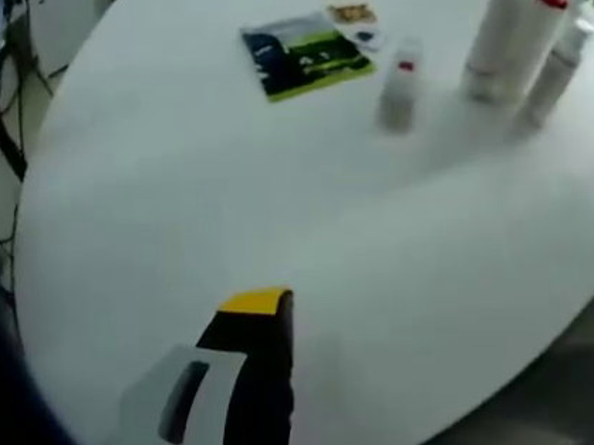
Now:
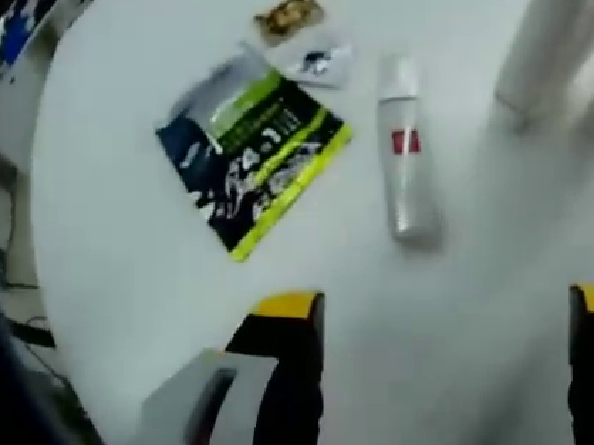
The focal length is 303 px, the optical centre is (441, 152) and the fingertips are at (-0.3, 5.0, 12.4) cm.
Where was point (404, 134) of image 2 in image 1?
[406, 64]
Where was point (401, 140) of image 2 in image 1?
[403, 66]
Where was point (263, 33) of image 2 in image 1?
[333, 15]
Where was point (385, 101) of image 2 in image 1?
[401, 52]
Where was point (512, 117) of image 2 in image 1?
[474, 79]
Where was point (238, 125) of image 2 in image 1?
[303, 46]
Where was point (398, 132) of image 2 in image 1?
[401, 65]
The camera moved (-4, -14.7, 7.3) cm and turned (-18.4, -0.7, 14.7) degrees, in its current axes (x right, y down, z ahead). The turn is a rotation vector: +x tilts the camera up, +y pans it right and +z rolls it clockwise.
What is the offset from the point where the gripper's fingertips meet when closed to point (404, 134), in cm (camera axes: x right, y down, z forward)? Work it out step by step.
Match in image 1: (406, 64)
Lens distortion: small
Without the rotation = (406, 64) rotated by (18.4, 0.7, -14.7) degrees = (366, -41)
Shift in y = -41 - 134 = -175 px
Pixels from centre = -41 - 152 = -193 px
Depth = (focal length × move down - pixels from centre × move ahead) / shift = (303 × (-14.7) - (-193) × 7.3) / (-175) = (-4454.1 - (-1408.9)) / (-175) = -3045.2 / (-175) = 17.4 cm
Right of the camera = (x - centre x) × depth / focal length = (404 - 441) × 17.4 / 303 = -2.1 cm
Down from the camera = (y - centre y) × depth / focal length = (134 - 152) × 17.4 / 303 = -1.0 cm
Offset = (right, down, depth) - fingertips = (-2.1, -1.0, 17.4) - (-0.3, 5.0, 12.4) = (-1.8, -6.0, 5.0) cm
Would the fingertips close on that exact spot? no
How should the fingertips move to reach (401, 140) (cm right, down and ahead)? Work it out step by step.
Match in image 1: (403, 66)
Lens distortion: small
Without the rotation = (403, 66) rotated by (18.4, 0.7, -14.7) degrees = (364, -38)
Shift in y = -38 - 140 = -178 px
Pixels from centre = -38 - 152 = -190 px
Depth = (focal length × move down - pixels from centre × move ahead) / shift = (303 × (-14.7) - (-190) × 7.3) / (-178) = (-4454.1 - (-1387)) / (-178) = -3067.1 / (-178) = 17.2 cm
Right of the camera = (x - centre x) × depth / focal length = (401 - 441) × 17.2 / 303 = -2.3 cm
Down from the camera = (y - centre y) × depth / focal length = (140 - 152) × 17.2 / 303 = -0.7 cm
Offset = (right, down, depth) - fingertips = (-2.3, -0.7, 17.2) - (-0.3, 5.0, 12.4) = (-2.0, -5.7, 4.8) cm
Would the fingertips close on that exact spot? no
